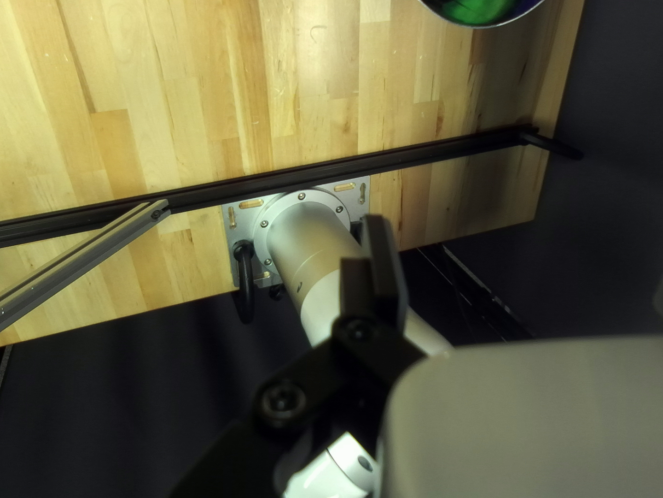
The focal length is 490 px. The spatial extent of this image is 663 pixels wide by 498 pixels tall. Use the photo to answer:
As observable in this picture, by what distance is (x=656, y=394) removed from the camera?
71mm

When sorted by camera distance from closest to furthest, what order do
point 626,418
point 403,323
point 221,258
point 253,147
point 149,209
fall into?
point 626,418
point 403,323
point 149,209
point 253,147
point 221,258

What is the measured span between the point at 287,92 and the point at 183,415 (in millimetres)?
497

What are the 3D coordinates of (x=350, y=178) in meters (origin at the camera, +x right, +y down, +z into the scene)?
(0.023, -0.085, 0.589)

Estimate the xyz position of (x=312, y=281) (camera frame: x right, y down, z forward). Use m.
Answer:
(-0.017, 0.029, 0.452)

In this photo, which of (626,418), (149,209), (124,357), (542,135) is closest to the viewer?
(626,418)

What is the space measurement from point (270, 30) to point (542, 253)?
20.72 inches

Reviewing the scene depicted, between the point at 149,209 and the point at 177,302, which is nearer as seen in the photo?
the point at 149,209

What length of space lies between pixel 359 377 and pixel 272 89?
466 millimetres

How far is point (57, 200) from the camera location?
0.495 meters

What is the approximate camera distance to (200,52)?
47.2cm

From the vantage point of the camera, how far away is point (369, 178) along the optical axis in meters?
0.610

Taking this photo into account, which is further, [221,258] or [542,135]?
[542,135]

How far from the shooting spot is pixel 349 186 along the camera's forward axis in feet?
1.992

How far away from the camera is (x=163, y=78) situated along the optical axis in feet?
1.547

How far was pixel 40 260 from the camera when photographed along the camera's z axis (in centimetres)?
51.8

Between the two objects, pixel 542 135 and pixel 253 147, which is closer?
pixel 253 147

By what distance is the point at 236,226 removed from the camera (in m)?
0.582

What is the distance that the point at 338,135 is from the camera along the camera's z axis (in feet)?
1.878

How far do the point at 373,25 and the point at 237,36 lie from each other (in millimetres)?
145

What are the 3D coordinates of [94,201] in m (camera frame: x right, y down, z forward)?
(-0.250, -0.050, 0.510)

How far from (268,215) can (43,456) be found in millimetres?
487

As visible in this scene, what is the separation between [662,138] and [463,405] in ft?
2.053
